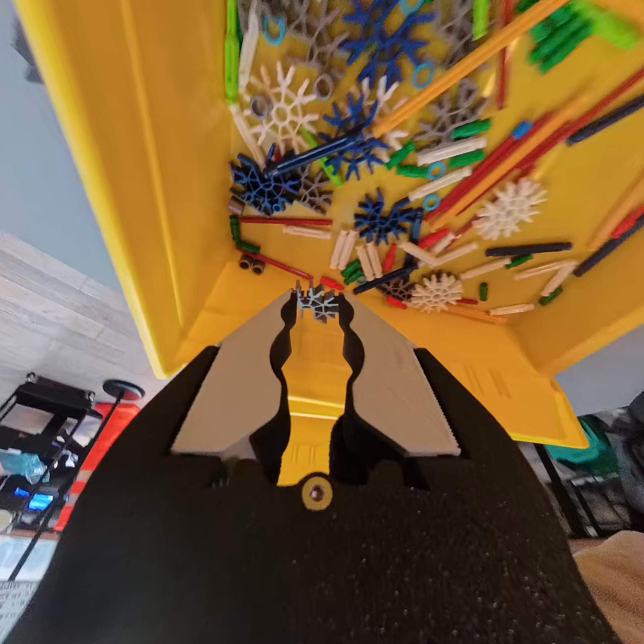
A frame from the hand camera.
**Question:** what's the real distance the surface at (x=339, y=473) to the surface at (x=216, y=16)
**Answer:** 222 millimeters

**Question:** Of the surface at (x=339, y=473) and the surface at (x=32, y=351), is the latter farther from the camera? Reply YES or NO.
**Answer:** YES

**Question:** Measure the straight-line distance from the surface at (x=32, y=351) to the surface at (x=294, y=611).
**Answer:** 2228 millimeters

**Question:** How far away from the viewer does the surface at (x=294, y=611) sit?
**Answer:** 39 millimeters

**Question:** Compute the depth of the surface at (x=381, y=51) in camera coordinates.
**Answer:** 120 millimeters

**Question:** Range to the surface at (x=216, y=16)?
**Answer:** 105 millimeters

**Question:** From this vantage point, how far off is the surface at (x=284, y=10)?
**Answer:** 111 millimeters

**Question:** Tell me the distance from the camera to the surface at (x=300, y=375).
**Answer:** 171 millimeters

